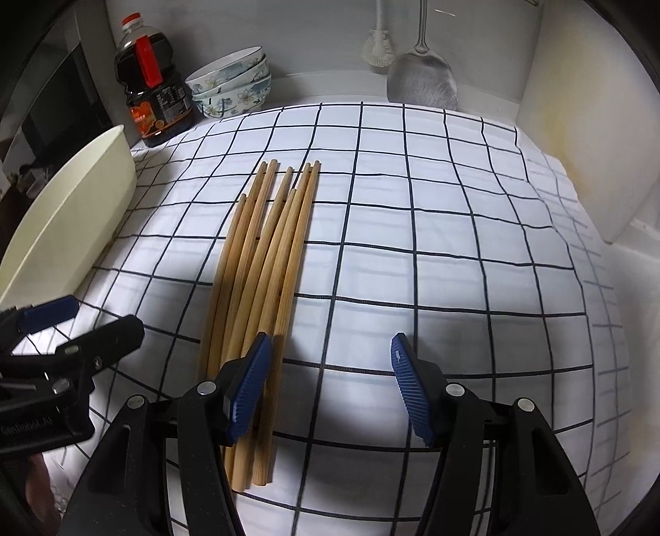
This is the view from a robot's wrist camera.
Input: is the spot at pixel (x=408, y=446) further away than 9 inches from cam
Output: Nope
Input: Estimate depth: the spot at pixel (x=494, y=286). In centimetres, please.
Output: 13.9 centimetres
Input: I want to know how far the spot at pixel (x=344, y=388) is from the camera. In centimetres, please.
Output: 11.8 centimetres
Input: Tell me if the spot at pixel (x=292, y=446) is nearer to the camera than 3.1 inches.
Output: Nope
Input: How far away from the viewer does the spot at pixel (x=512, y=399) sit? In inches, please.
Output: 4.0 inches
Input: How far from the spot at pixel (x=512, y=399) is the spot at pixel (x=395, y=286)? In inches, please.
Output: 3.9 inches
